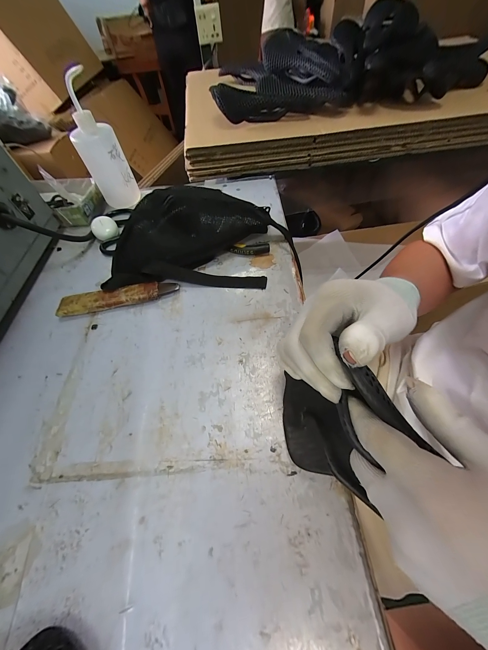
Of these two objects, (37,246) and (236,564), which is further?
(37,246)

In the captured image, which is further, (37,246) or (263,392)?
(37,246)

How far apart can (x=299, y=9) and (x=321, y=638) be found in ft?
7.807

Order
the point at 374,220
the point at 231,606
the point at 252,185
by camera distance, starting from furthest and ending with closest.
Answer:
the point at 374,220 > the point at 252,185 > the point at 231,606

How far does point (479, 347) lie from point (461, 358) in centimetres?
2.6

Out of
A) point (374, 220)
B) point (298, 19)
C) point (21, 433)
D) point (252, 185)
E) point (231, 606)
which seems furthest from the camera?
point (298, 19)

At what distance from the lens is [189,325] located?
0.348 meters

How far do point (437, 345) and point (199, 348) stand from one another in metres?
0.367

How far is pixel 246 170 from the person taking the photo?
21.83 inches

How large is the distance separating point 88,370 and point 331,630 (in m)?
0.361

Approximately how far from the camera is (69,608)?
0.656 ft

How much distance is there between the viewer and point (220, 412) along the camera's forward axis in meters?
0.280

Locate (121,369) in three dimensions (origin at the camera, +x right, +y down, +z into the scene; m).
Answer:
(-0.166, 0.060, 0.318)

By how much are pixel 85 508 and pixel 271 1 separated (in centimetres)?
201.6

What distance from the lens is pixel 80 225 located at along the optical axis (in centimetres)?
50.4

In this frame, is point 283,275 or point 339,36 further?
point 339,36

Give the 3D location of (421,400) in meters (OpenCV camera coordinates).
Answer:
(0.120, 0.051, 0.157)

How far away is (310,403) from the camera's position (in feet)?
0.813

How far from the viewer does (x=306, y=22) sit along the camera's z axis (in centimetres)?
143.4

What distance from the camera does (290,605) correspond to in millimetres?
192

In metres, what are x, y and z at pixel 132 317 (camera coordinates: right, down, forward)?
(-0.174, -0.012, 0.365)

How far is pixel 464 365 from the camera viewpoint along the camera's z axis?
31.6cm

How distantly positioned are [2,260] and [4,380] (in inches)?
7.40
